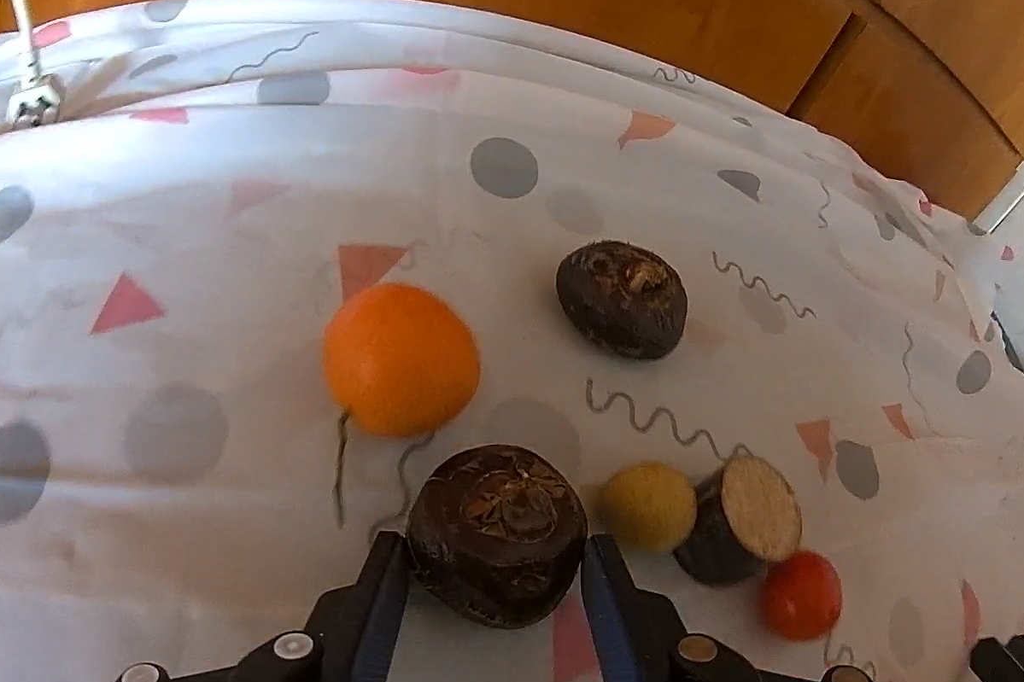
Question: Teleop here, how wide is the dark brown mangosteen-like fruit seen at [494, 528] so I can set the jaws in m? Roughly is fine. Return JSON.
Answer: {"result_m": 0.04}

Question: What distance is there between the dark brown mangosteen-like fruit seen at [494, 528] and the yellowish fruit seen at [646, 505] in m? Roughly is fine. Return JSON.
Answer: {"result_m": 0.05}

